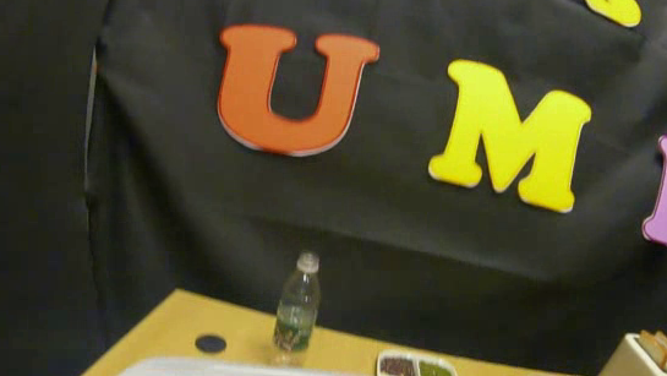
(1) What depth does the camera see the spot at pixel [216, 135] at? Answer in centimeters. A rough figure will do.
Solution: 73 centimeters
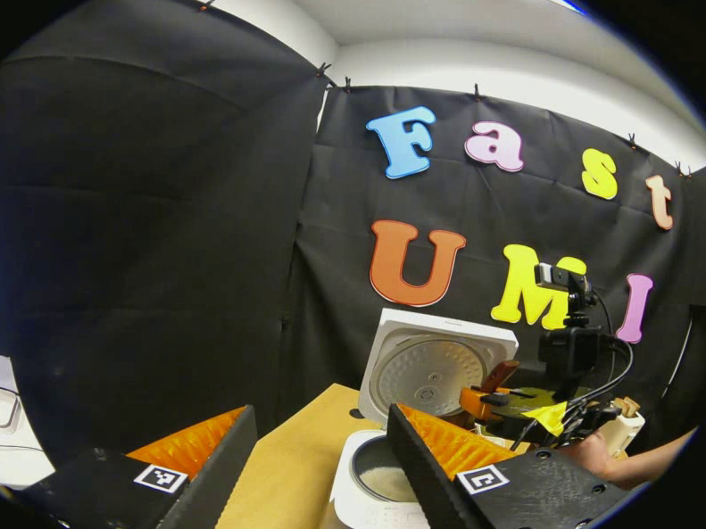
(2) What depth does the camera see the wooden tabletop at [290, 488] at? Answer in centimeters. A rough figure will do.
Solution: 32 centimeters
